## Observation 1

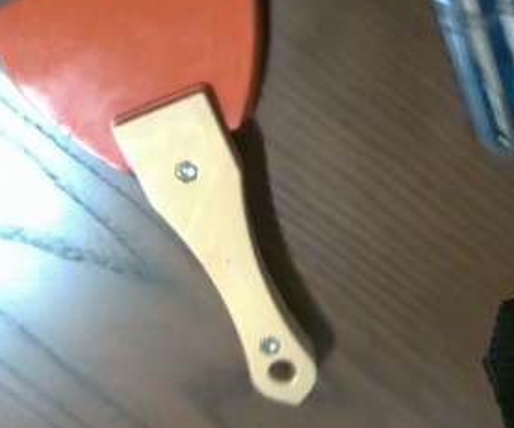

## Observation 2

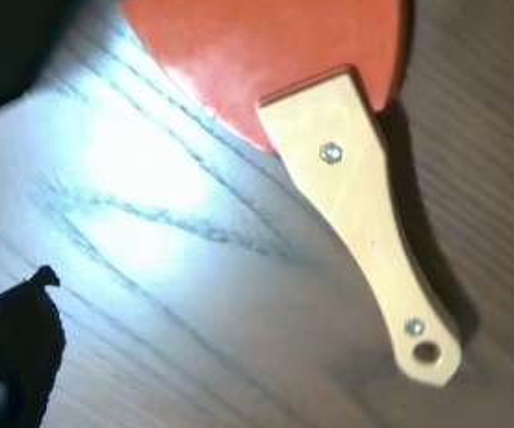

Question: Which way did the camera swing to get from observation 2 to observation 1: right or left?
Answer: Right.

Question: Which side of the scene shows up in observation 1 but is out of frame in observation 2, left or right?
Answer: Right.

